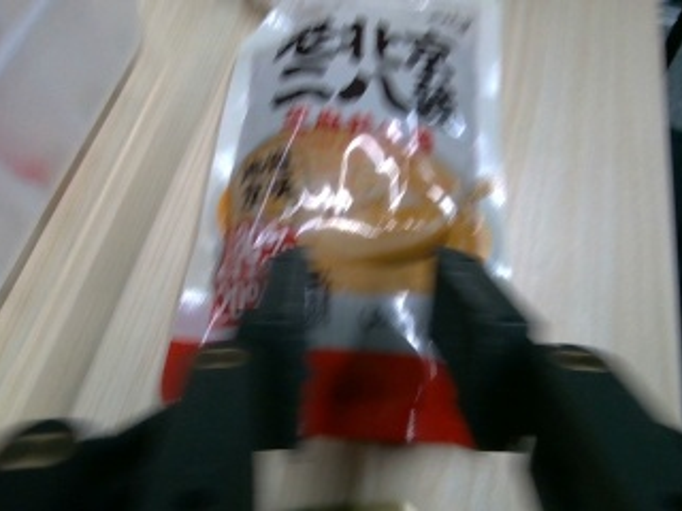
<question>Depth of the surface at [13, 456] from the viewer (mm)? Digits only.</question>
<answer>54</answer>
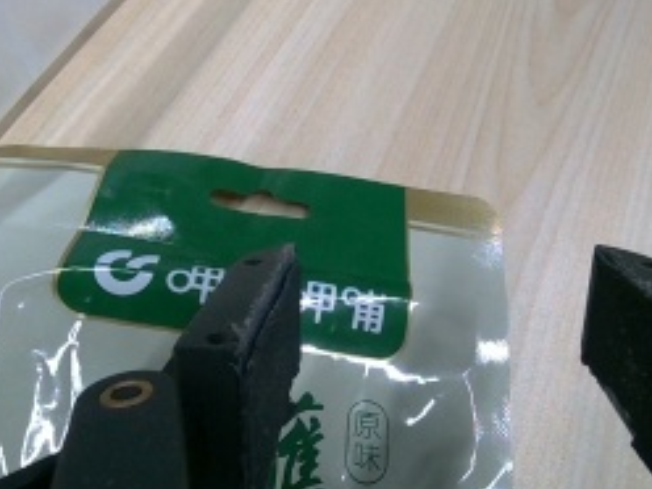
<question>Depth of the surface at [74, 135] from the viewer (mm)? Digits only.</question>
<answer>156</answer>
